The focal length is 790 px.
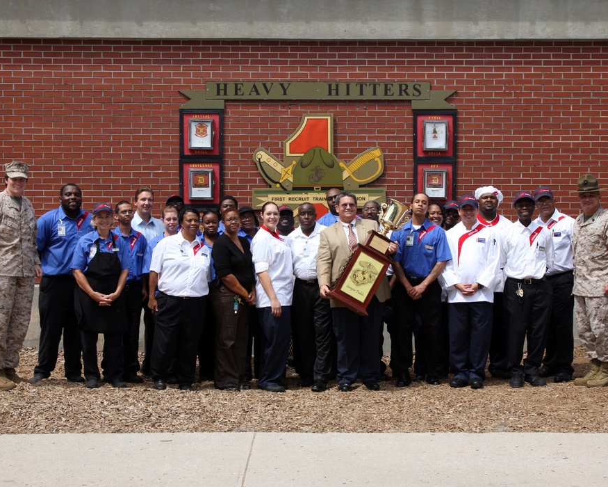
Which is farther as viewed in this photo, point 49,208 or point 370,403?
point 49,208

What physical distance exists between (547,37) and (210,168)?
485 cm

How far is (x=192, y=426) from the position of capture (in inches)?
256

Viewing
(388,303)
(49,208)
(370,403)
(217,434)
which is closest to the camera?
(217,434)

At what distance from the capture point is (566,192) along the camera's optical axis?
1072 centimetres

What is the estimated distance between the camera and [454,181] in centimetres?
1065

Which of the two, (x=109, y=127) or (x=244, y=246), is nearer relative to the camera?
(x=244, y=246)

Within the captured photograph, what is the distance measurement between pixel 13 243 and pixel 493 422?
4.83 metres

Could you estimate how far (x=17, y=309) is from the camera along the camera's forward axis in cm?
782

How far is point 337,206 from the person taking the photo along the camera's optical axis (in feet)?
28.5

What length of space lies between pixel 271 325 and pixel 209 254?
95 centimetres

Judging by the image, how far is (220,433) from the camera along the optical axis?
6.27 metres

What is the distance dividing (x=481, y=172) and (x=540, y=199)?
2041mm

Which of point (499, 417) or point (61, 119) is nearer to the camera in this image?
point (499, 417)

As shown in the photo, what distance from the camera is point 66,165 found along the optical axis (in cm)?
1050

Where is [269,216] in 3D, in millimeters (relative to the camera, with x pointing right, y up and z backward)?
(-353, 278, -7993)

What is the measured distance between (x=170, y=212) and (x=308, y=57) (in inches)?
134

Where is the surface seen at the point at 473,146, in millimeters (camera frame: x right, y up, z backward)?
(2293, 1311, -10699)

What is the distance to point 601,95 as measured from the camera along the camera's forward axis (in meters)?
10.7

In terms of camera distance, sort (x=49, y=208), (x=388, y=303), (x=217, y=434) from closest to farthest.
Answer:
(x=217, y=434) → (x=388, y=303) → (x=49, y=208)

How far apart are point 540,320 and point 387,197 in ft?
10.2

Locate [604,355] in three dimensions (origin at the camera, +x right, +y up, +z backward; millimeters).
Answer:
(3040, -1134, -8005)

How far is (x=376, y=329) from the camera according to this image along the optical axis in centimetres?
809
